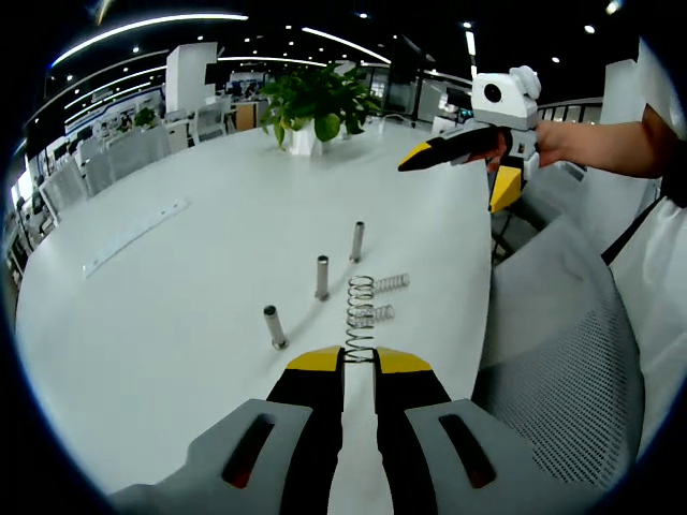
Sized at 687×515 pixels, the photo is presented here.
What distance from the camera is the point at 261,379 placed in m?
0.177

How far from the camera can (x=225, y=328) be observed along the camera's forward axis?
0.210m

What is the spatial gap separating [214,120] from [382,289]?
311.1 centimetres

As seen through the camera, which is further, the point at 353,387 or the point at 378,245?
the point at 378,245

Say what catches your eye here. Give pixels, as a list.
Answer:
- grey mesh chair (569, 355)

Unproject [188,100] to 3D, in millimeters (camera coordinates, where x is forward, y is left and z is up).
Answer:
(3097, 3577, 3296)

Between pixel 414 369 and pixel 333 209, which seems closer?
pixel 414 369

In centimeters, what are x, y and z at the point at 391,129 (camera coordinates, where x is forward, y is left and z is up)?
(137.6, -25.6, 83.7)

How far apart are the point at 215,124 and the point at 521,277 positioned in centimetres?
324.3

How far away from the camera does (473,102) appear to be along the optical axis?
7.90 inches

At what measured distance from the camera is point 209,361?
17.7 centimetres

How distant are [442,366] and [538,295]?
0.164 m

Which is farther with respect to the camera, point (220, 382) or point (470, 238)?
point (470, 238)

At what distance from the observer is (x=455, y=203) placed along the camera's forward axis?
0.531 metres

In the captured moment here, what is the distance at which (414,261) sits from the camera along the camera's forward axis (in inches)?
13.17

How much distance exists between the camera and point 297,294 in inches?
10.32

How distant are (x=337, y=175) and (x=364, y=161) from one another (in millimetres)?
172

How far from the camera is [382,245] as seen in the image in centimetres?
35.5
